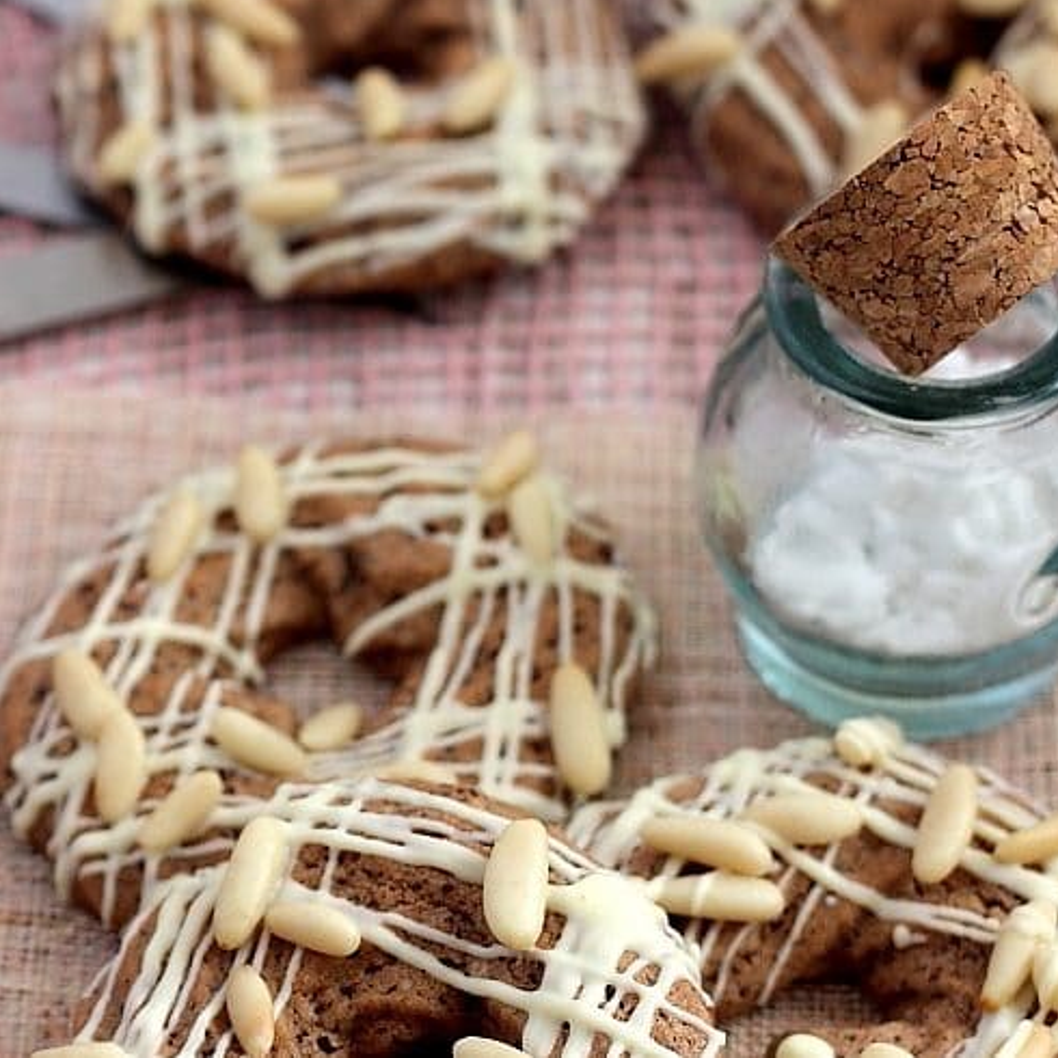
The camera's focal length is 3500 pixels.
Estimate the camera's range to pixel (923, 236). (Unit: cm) 32.9 cm or so.
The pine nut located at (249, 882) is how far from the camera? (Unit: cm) That's 33.6 cm.
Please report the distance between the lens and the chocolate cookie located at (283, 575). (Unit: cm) It's roughly 38.2 cm from the lens.
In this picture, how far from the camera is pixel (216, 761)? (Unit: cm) Approximately 36.3 cm.
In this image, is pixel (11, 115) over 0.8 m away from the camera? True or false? False
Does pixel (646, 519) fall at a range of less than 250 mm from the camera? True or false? False
